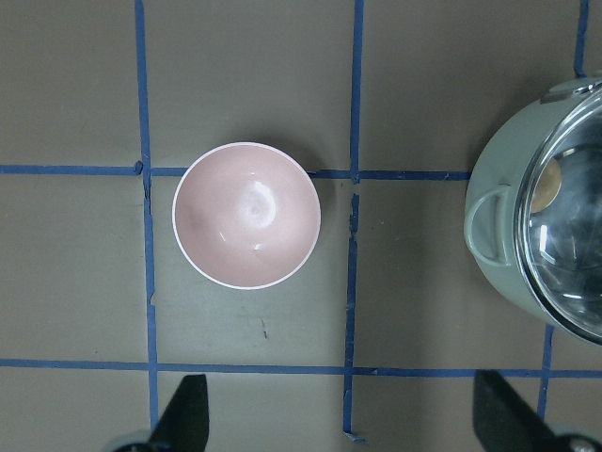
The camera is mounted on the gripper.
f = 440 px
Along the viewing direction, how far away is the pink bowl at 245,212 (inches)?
The camera is 19.6 in from the pink bowl at 245,212.
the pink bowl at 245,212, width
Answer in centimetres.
The pink bowl at 245,212: about 14.8 cm.
